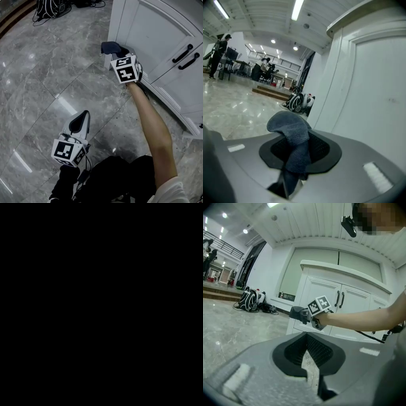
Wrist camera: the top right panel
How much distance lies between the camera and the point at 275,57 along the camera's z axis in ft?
16.14

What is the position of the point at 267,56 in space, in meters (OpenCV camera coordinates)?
(-3.733, -4.541, 4.468)

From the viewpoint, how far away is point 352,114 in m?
0.09

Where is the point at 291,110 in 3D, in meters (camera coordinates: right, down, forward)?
(-0.262, 0.185, 1.151)

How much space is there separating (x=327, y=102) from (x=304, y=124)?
0.08 metres

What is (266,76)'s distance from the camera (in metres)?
2.51

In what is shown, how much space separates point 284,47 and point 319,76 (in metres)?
4.84

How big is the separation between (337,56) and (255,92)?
2.07 m

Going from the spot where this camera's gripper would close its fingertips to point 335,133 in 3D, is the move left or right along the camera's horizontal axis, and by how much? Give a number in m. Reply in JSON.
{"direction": "right", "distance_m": 0.074}

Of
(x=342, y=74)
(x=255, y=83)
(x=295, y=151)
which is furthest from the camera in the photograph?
(x=255, y=83)

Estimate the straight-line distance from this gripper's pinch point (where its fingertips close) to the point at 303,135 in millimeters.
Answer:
25

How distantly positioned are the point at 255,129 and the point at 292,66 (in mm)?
6901

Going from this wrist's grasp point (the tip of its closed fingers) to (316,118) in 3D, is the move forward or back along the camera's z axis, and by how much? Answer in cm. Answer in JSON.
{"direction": "forward", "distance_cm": 5.4}

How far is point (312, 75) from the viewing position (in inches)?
110.07

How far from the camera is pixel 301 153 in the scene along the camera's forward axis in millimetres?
78

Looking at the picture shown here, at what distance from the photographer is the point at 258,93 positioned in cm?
149.0

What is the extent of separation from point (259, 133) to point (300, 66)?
7.12 m

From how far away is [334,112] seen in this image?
4.62 inches

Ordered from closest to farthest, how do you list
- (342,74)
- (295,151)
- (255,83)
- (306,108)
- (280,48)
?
(295,151) < (342,74) < (306,108) < (255,83) < (280,48)

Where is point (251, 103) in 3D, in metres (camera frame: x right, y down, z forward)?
(-0.897, 0.041, 0.802)

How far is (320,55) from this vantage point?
242.1 cm

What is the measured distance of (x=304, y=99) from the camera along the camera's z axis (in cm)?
144.5

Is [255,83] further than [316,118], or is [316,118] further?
[255,83]

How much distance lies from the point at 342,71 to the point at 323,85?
0.218ft

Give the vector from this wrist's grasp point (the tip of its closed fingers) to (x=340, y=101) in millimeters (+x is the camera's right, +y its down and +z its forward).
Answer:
(85, -51, 5)

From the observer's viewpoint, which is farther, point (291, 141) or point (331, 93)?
point (331, 93)

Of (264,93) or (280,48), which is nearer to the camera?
(264,93)
